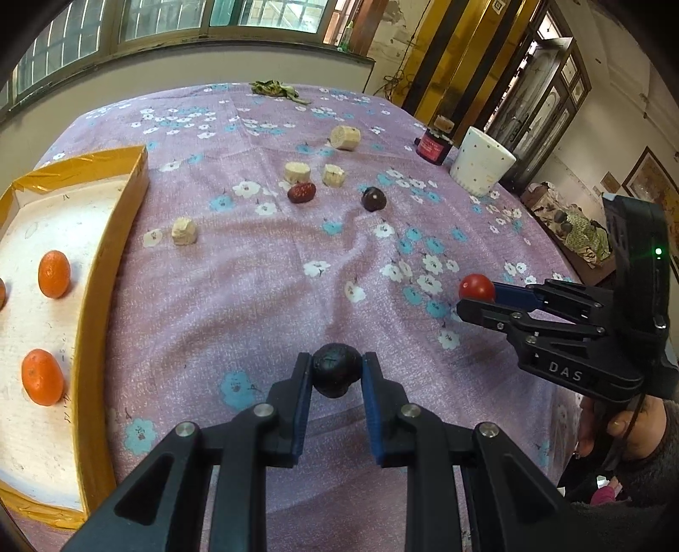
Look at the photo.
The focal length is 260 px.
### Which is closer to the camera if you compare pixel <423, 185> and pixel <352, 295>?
pixel <352, 295>

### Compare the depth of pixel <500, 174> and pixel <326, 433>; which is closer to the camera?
pixel <326, 433>

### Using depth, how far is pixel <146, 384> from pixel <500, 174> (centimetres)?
52.5

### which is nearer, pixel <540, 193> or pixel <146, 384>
pixel <146, 384>

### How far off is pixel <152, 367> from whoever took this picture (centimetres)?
12.3

